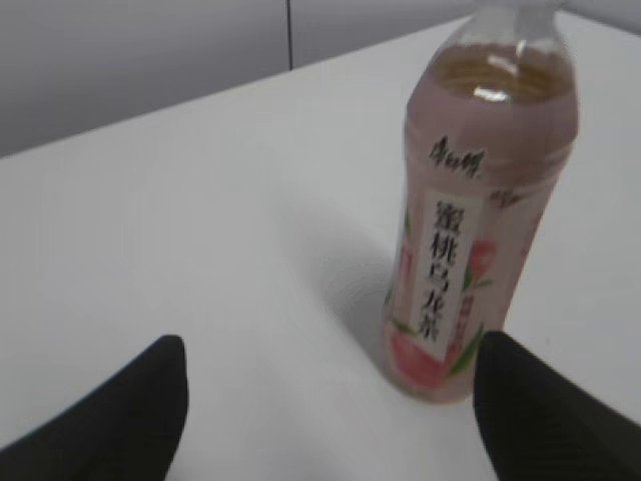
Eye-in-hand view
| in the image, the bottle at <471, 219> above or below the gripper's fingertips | above |
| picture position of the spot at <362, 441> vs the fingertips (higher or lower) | lower |
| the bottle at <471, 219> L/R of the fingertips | right |
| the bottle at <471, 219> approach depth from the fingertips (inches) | 3.0 |
